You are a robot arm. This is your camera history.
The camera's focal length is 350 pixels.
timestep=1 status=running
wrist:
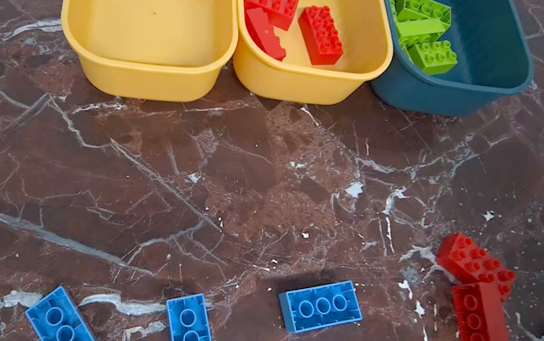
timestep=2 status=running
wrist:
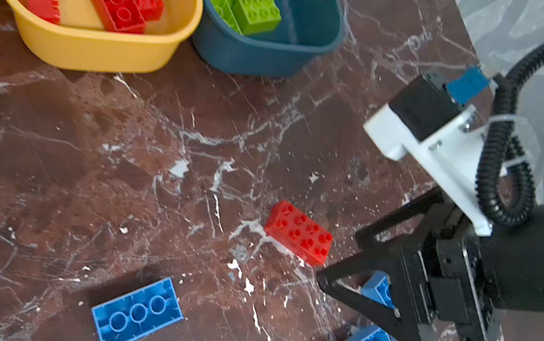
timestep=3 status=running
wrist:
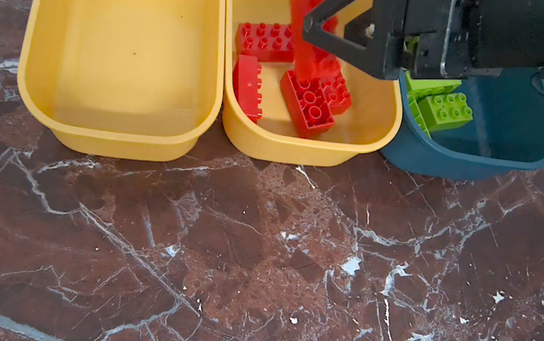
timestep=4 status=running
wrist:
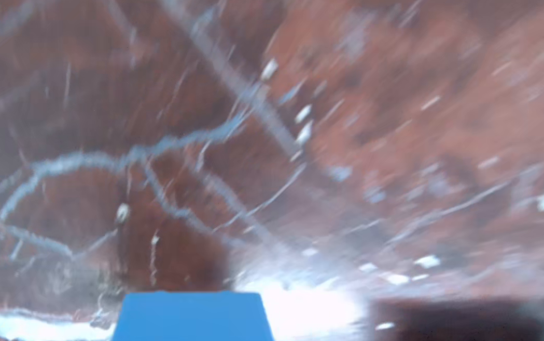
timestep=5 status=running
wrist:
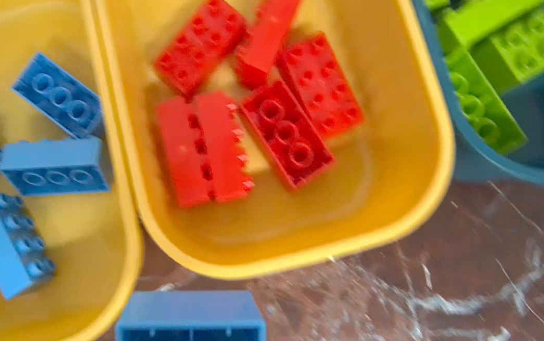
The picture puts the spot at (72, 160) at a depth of 0.200 meters.
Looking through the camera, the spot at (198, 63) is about 0.234 meters away.
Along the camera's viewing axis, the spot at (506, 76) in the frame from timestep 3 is 0.462 meters out.
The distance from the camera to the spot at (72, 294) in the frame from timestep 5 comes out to 0.213 meters.
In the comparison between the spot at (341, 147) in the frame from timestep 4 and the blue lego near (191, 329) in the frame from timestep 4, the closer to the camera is the blue lego near (191, 329) in the frame from timestep 4.
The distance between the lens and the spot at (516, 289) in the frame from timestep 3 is 0.413 meters.
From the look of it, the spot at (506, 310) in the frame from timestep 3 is 0.399 meters from the camera.
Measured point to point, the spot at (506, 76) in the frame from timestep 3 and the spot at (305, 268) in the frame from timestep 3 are 0.310 meters apart.
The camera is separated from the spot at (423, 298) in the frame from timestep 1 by 0.380 meters.
